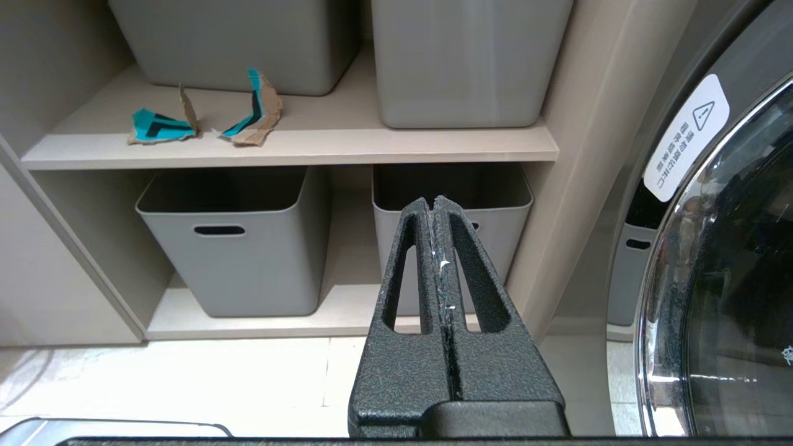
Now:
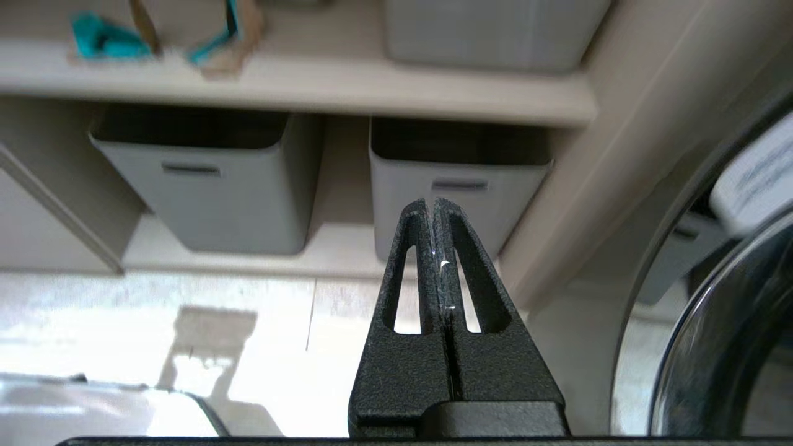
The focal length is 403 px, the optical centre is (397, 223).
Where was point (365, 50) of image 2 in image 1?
[364, 121]
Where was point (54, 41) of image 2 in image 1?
[117, 131]
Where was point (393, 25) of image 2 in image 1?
[386, 98]
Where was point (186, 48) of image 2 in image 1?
[221, 129]
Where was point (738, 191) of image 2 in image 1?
[659, 177]
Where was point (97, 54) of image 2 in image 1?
[151, 138]
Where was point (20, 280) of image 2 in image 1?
[51, 355]
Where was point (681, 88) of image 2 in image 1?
[615, 119]
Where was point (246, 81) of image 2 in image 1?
[270, 148]
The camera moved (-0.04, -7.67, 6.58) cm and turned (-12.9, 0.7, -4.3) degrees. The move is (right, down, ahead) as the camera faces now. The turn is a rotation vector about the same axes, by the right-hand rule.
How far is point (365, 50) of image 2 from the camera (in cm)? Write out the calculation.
In image 1: (364, 121)
Lens distortion: small
Corrected for the turn = (364, 121) rotated by (12.9, -0.7, 4.3) degrees = (368, 14)
Shift in y = 14 - 50 = -36 px
Pixels from centre = 14 - 223 = -209 px
Depth = (focal length * move down - pixels from centre * move ahead) / shift = (403 * (-7.67) - (-209) * 6.58) / (-36) = (-3091.01 - (-1375.22)) / (-36) = -1715.79 / (-36) = 47.7 cm
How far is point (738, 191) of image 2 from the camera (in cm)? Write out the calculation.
In image 1: (659, 177)
Lens distortion: small
Corrected for the turn = (659, 177) rotated by (12.9, -0.7, 4.3) degrees = (670, 103)
Shift in y = 103 - 191 = -88 px
Pixels from centre = 103 - 223 = -120 px
Depth = (focal length * move down - pixels from centre * move ahead) / shift = (403 * (-7.67) - (-120) * 6.58) / (-88) = (-3091.01 - (-789.6)) / (-88) = -2301.41 / (-88) = 26.2 cm
